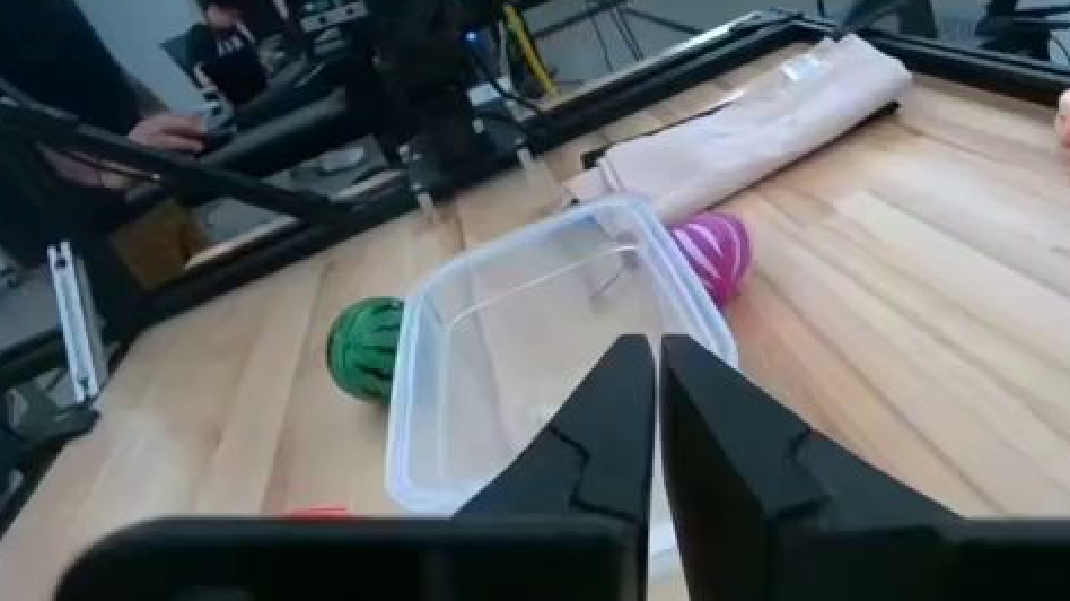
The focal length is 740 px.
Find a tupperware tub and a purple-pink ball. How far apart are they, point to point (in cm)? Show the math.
Tupperware tub: pixel (520, 310), depth ≈ 37.4 cm
Purple-pink ball: pixel (712, 236), depth ≈ 39.0 cm
Difference across the image ≈ 10.7 cm
Depth difference = 39.0 − 37.4 = 1.6 cm
Straight-line distance = √(difference across the image² + depth difference²) = √(10.7² + 1.6²) = 10.8 cm
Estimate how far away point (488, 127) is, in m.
0.76
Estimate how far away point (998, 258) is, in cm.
35.4
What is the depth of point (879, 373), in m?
0.32
